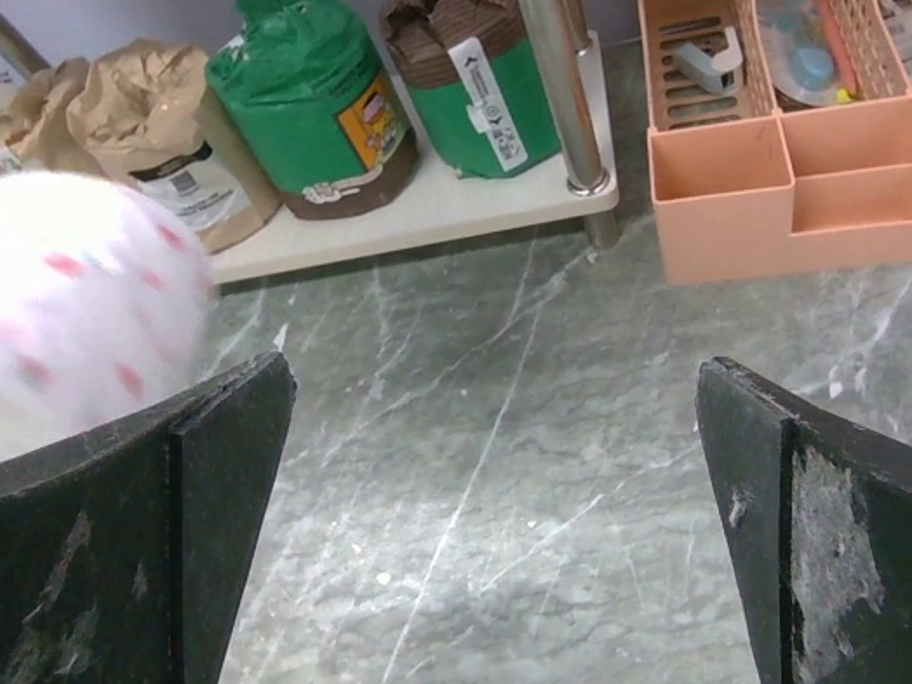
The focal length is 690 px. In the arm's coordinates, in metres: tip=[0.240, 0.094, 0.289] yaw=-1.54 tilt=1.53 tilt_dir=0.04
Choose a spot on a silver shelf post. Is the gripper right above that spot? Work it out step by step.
Silver shelf post: at (550, 32)
Where the gripper would land: (665, 624)
Error right in the picture ≈ -0.004 m
Error up in the picture ≈ 0.262 m
Picture right, in the arm's axes = (cos(yaw), sin(yaw)) = (cos(-1.54), sin(-1.54)) = (0.031, -1.000)
Picture up, in the arm's axes = (-sin(yaw), cos(yaw)) = (1.000, 0.031)
Move = error right × picture right + error up × picture up = -0.004 × (0.031, -1.000) + 0.262 × (1.000, 0.031) = (0.262, 0.012) m
Target = tip + move = (0.240, 0.094) + (0.262, 0.012) = (0.502, 0.106) m
Length of the move = √(0.262² + 0.012²) = 0.262 m
Lined up (within 0.02 m)? 0.262 ≥ 0.02, so no
